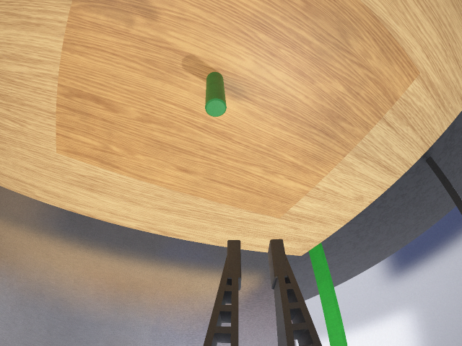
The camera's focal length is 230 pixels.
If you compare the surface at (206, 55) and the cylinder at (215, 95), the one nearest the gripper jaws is the cylinder at (215, 95).
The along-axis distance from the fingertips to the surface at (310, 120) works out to 23.9 centimeters.
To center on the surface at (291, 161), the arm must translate right.
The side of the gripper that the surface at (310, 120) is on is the right.
